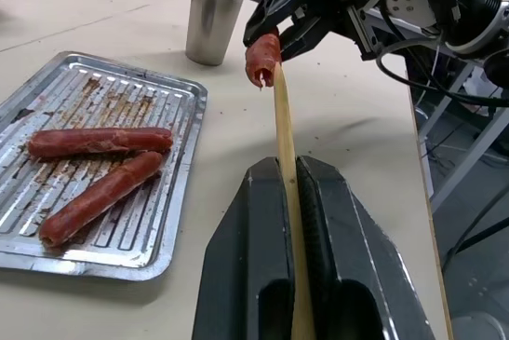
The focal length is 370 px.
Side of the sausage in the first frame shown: left.
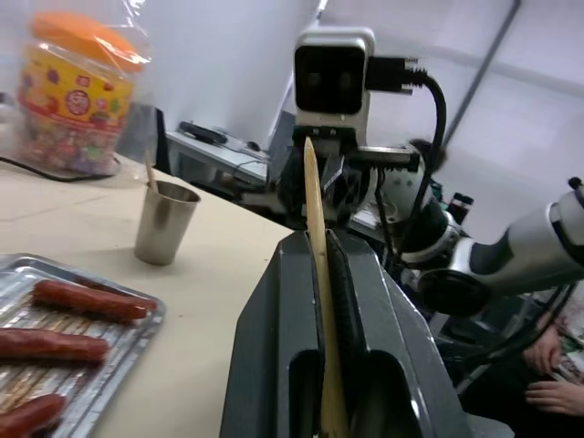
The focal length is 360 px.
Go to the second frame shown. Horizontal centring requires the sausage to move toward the right.
